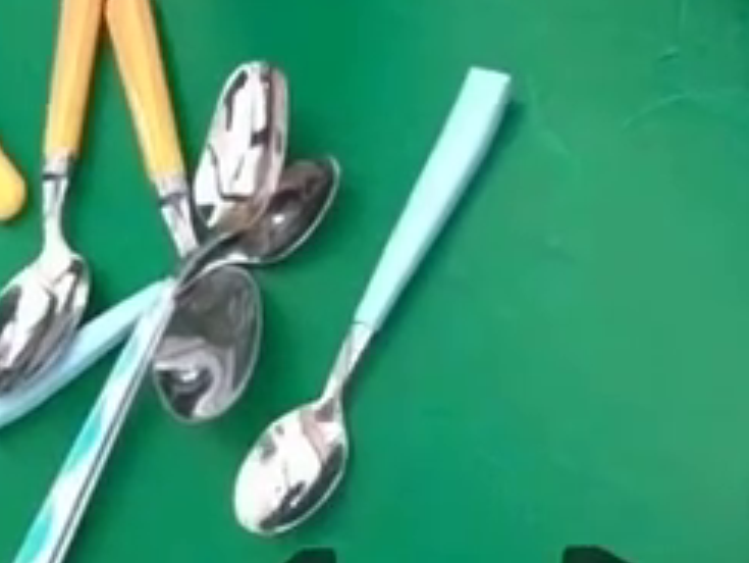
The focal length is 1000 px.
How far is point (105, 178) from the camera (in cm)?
36.0
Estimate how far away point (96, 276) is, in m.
0.349
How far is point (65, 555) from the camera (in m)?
0.318
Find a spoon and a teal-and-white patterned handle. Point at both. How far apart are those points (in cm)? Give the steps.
Spoon: pixel (295, 466), depth ≈ 28.9 cm
Teal-and-white patterned handle: pixel (56, 521), depth ≈ 31.6 cm
Offset in the image plane ≈ 8.0 cm
Depth offset = 31.6 − 28.9 = 2.7 cm
Straight-line distance = √(offset in the image plane² + depth offset²) = √(8.0² + 2.7²) = 8.4 cm
